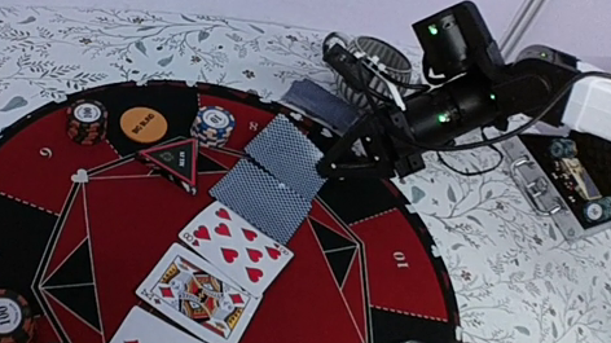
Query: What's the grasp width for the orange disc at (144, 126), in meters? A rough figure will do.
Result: 0.05 meters
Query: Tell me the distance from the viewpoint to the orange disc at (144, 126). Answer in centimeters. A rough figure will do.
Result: 43 centimeters
